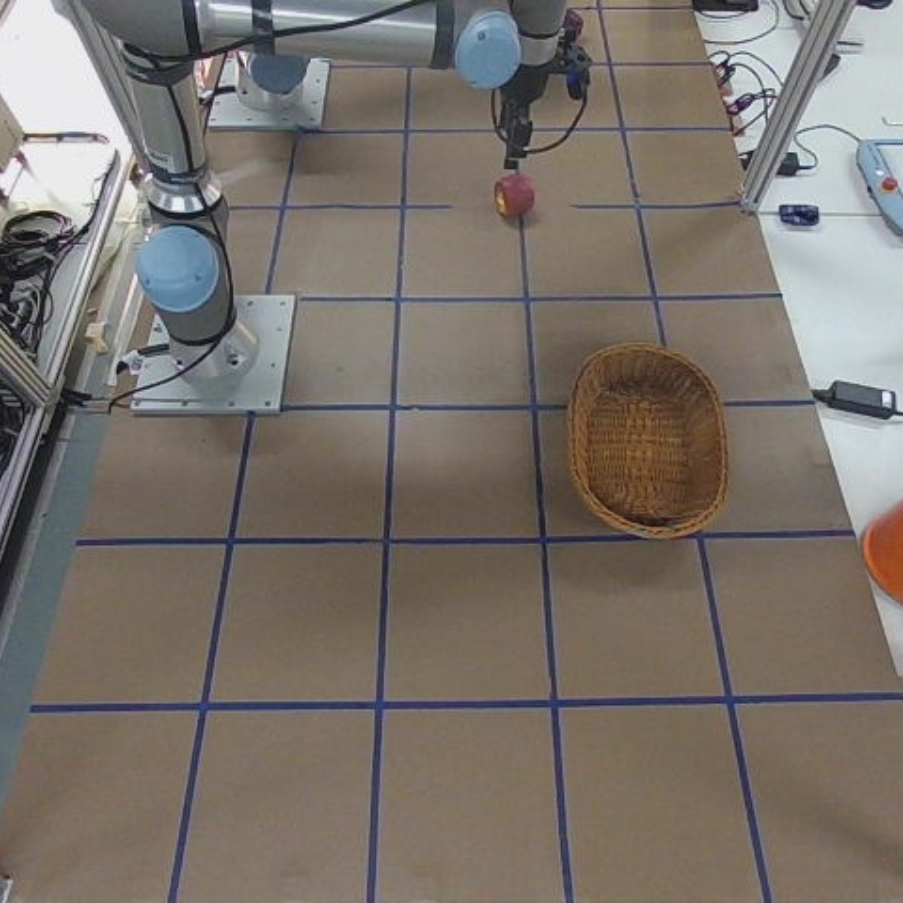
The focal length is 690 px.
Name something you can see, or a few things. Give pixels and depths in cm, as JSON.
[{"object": "aluminium frame post", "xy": [824, 38], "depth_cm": 110.0}, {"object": "woven wicker basket", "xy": [649, 441], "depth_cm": 112.4}, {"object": "black power adapter", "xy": [839, 394], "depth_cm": 126.4}]
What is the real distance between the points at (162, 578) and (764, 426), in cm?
98.5
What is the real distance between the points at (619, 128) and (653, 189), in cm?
20.7
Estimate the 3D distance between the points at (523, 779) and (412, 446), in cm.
51.9
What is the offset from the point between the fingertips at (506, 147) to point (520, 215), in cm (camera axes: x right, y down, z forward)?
4.4, 3.0, 25.2
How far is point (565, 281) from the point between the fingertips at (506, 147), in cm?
28.0
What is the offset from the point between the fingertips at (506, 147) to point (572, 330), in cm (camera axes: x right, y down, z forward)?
12.8, 28.2, 11.7
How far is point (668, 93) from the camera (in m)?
1.617
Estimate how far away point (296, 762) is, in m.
0.912
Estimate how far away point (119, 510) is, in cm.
108.7
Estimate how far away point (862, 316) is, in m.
1.369
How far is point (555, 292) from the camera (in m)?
1.304
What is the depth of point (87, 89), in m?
1.274
